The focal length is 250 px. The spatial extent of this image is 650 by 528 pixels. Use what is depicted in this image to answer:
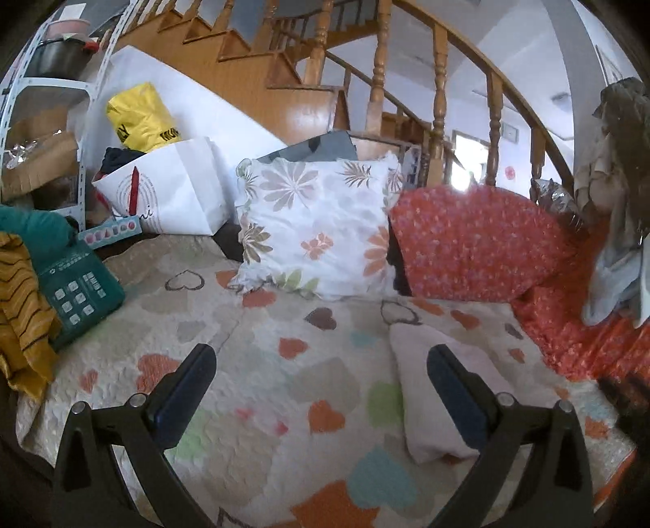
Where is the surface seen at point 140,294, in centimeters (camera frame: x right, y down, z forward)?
(-42.6, 5.1, 47.5)

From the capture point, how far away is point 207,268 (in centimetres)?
67.1

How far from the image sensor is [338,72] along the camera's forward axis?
9.167 feet

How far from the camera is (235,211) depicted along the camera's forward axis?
0.862 meters

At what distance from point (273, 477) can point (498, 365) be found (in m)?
0.506

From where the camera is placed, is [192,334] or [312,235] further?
[312,235]

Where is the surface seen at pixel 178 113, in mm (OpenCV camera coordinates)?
(-600, -664, 760)

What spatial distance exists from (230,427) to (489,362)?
0.474m

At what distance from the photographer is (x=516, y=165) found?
321.9 cm

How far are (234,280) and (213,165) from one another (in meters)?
0.440

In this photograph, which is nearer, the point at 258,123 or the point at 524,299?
the point at 524,299

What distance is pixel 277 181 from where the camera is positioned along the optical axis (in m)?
0.661

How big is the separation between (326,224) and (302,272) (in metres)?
0.136

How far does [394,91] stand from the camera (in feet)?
10.379

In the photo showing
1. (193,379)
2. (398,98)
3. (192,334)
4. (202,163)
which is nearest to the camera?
(193,379)

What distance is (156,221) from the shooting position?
62.8cm

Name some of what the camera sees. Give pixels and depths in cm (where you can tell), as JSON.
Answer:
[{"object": "orange cushion", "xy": [479, 244], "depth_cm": 65.8}, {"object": "heart-print quilt", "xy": [260, 366], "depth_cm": 39.3}, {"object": "floral pillow", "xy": [321, 228], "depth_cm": 63.3}, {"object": "yellow striped cloth", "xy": [20, 317]}]

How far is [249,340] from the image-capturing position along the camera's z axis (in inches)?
17.69
